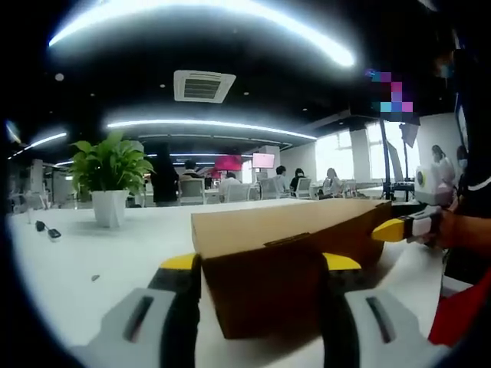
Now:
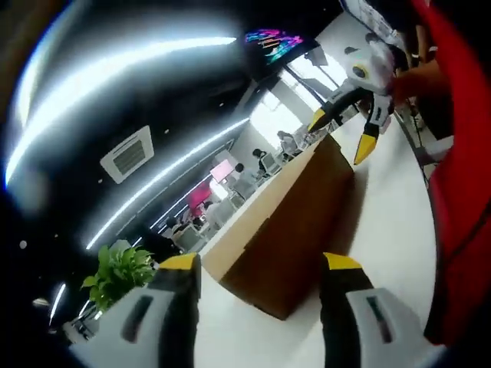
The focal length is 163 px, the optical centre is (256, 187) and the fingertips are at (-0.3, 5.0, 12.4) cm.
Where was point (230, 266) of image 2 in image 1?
[221, 254]
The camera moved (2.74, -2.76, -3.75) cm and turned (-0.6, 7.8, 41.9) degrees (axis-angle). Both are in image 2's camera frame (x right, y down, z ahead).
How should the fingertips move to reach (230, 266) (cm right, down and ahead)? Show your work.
In image 1: (221, 254)
Lens distortion: too large to triangulate
Estimated depth: about 13.3 cm
Right of the camera: about -2.4 cm
Down from the camera: about 7.2 cm
From the fingertips = (right, down, depth) - fingertips = (-2.4, 7.2, 13.3) - (-0.3, 5.0, 12.4) = (-2.1, 2.2, 0.9) cm
Is that point where the fingertips would close? no
